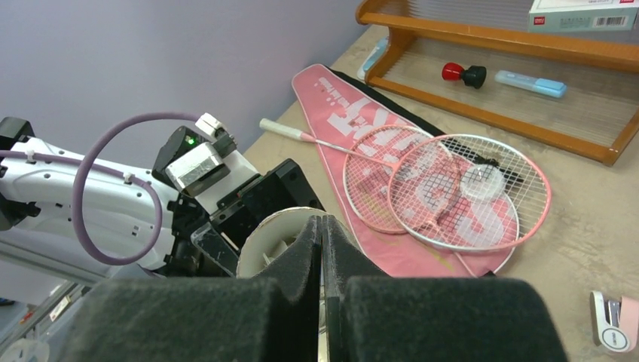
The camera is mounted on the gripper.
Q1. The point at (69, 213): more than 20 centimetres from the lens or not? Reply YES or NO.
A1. YES.

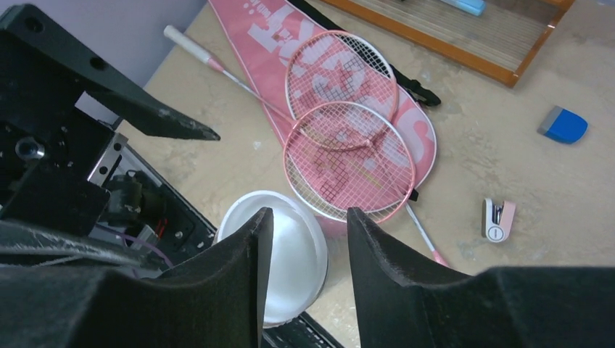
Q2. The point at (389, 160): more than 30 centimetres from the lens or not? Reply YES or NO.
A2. YES.

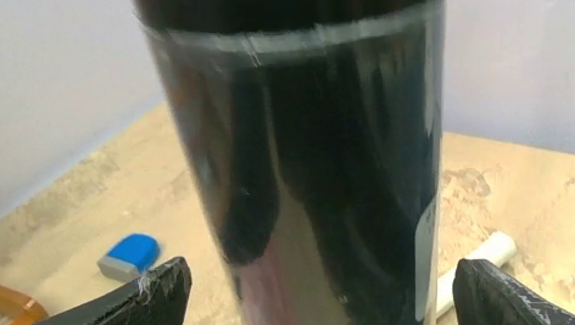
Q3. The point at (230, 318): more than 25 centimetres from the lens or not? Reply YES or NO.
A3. YES.

